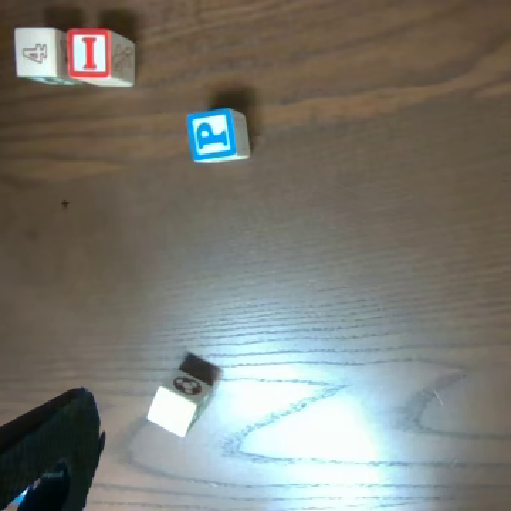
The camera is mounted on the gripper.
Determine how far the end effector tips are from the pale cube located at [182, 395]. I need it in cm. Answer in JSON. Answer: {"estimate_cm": 25.8}
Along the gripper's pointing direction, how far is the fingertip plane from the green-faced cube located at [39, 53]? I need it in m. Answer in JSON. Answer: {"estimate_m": 0.252}
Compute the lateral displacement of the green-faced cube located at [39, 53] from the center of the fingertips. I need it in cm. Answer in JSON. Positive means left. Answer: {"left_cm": 18.3}
